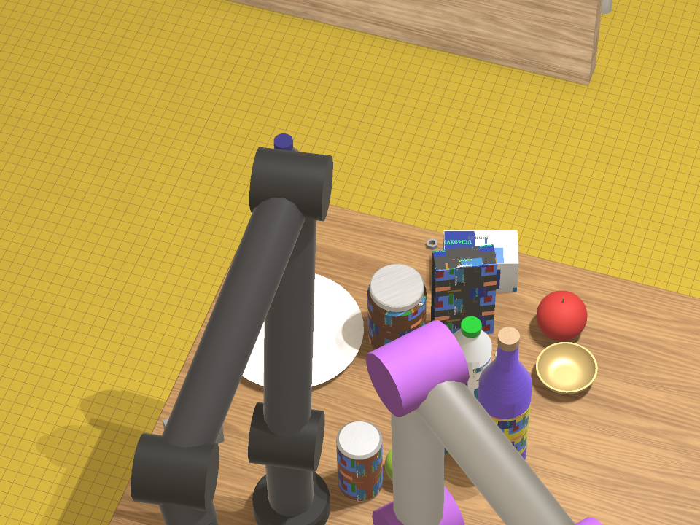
[INFO] the can at <359, 460> depth estimate: 10.2 feet
[INFO] the bottle at <507, 390> depth from viewpoint: 10.1 feet
[INFO] far object the spot at <289, 362> vs the spot at <319, 258>: the spot at <319, 258>
[INFO] the spot at <220, 117> camera distance: 15.3 feet
[INFO] depth to the bowl at <566, 367>: 10.9 feet
[INFO] the jar at <395, 303> camera range: 10.7 feet
[INFO] camera depth of the spot at <111, 98>: 15.4 feet
[INFO] farther from viewpoint the spot at <157, 236> vs the spot at <447, 307>: the spot at <157, 236>
